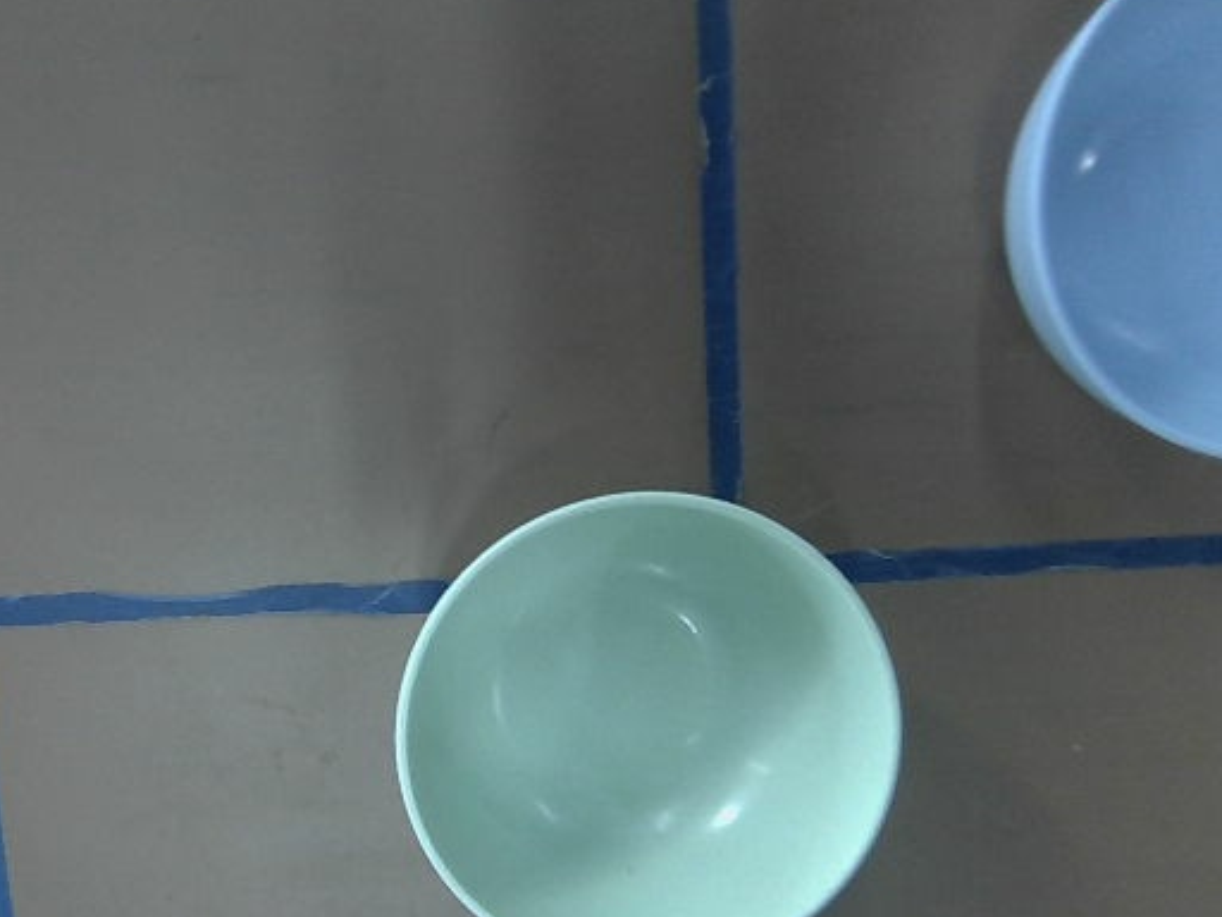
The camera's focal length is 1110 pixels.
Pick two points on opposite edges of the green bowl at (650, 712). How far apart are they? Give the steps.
Real size ≈ 13.4 cm
Edges: (397, 734), (898, 734)
Apparent size = 898 - 397 = 501 px
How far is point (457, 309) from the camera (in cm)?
32.9
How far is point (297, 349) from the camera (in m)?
0.331
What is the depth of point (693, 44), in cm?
31.7
